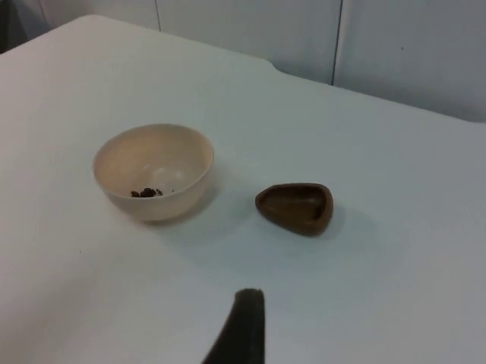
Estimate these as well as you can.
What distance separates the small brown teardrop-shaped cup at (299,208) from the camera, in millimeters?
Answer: 574
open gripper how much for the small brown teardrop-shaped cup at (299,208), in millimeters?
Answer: 89
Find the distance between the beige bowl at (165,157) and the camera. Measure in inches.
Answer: 24.7
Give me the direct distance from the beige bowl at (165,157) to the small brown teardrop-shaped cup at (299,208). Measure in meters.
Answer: 0.195
